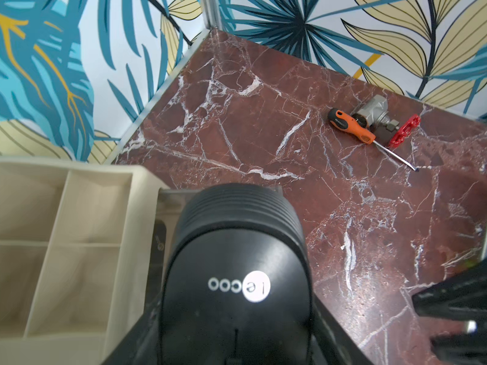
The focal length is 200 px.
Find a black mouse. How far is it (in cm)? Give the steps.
Pixel: (236, 252)
Edge pixels: (164, 274), (310, 274)
Size in the image = 310 - 164 = 146 px
Actual size ≈ 5.2 cm
Distance = focal length · actual size / size in the image = 200 · 5.2 / 146 = 7.1 cm
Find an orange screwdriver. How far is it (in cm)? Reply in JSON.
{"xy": [353, 126], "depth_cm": 41.9}
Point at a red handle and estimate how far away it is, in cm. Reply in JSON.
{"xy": [405, 131], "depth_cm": 37.8}
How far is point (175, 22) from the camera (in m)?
0.52
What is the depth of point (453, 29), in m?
0.37
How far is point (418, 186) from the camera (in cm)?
39.2
